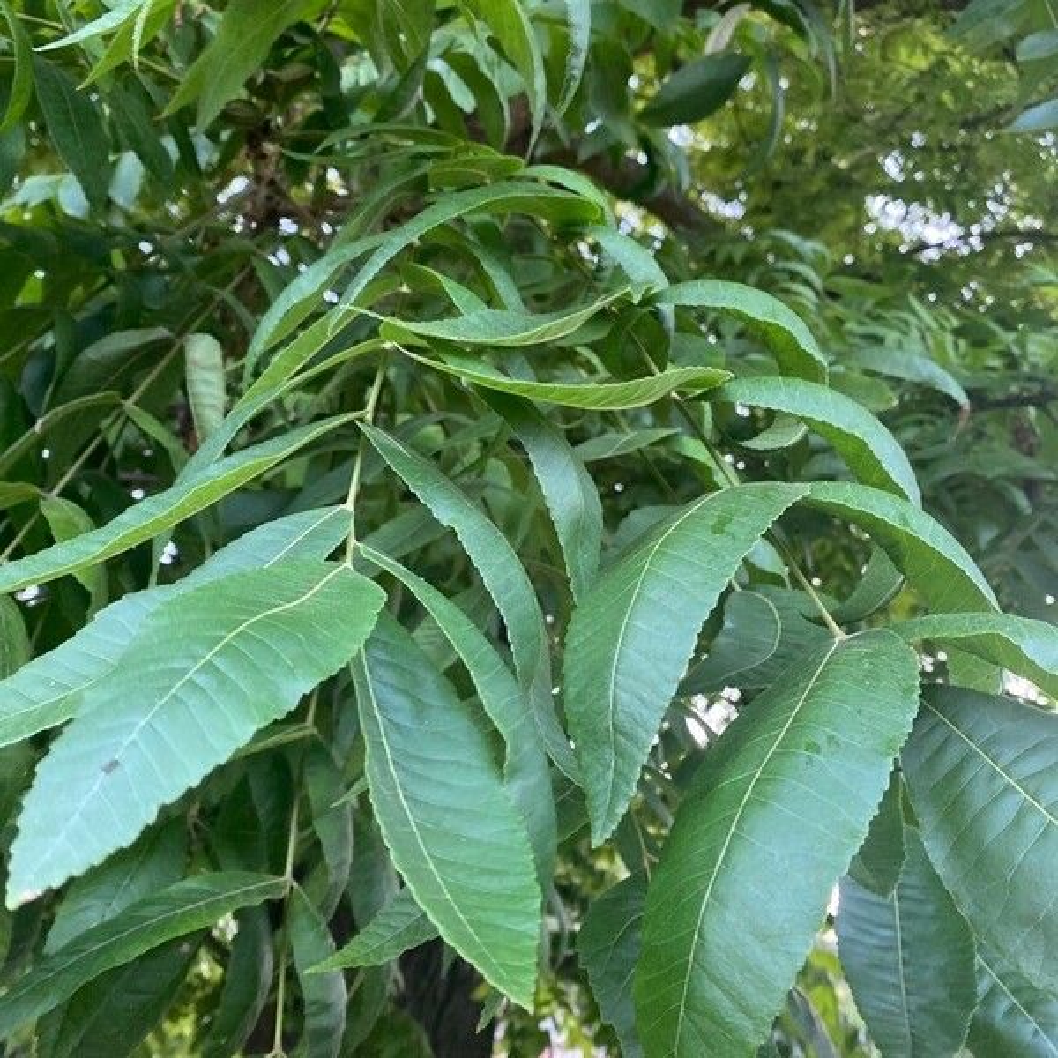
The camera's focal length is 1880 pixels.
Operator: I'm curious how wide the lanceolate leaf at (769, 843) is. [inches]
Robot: The span of the lanceolate leaf at (769, 843) from edge to edge is 1.6 inches.
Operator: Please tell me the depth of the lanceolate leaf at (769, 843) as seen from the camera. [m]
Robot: Looking through the camera, the lanceolate leaf at (769, 843) is about 0.432 metres away.
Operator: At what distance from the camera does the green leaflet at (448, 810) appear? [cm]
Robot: The green leaflet at (448, 810) lies at roughly 44.8 centimetres from the camera.
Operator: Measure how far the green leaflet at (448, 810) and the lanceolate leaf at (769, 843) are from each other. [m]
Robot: In the real scene, the green leaflet at (448, 810) and the lanceolate leaf at (769, 843) are separated by 0.076 metres, point to point.
